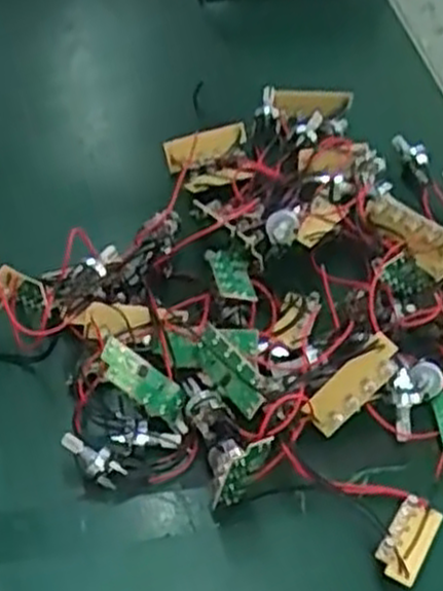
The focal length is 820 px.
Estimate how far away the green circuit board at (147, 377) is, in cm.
35.1
